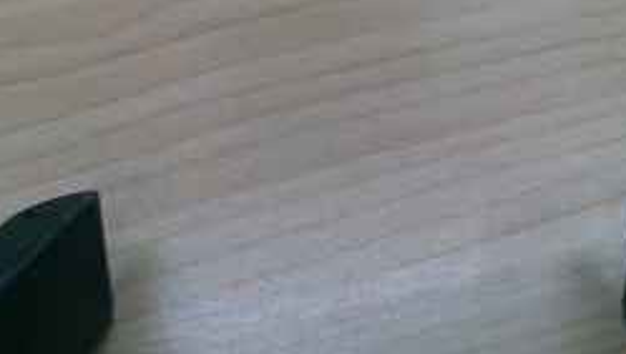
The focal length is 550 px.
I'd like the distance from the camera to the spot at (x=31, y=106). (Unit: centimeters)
11.7cm

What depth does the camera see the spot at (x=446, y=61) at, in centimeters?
12.2cm

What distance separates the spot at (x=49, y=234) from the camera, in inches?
2.8in

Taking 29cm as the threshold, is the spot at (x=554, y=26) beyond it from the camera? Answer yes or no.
no

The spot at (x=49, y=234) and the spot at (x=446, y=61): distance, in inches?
3.5in

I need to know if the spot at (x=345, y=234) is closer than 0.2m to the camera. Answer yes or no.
yes

